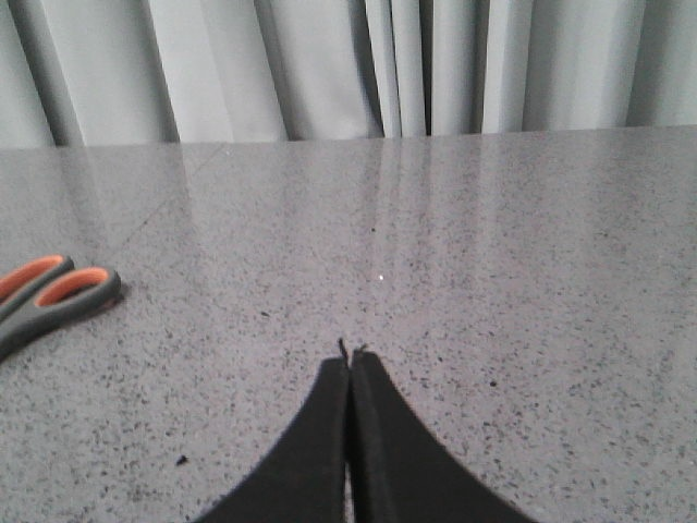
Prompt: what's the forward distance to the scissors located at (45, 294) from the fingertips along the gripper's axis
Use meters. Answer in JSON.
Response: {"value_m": 0.180}

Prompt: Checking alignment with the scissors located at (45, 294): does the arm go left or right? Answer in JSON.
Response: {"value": "left"}

